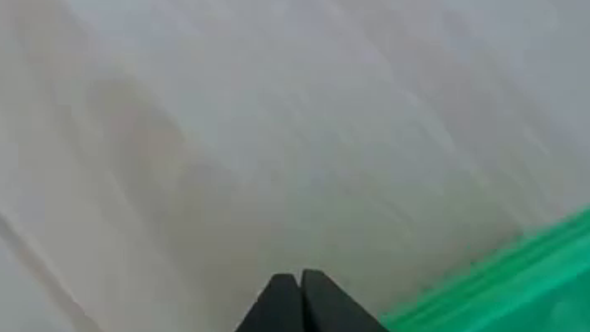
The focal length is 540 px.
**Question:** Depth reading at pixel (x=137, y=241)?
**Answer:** Depth: 182 millimetres.

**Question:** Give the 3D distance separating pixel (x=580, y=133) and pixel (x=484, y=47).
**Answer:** 38 millimetres

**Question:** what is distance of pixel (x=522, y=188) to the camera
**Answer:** Maybe 170 millimetres.

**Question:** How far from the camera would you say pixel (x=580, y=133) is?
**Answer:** It's roughly 168 millimetres from the lens.

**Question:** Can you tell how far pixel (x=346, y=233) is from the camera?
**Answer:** It's 175 millimetres away.

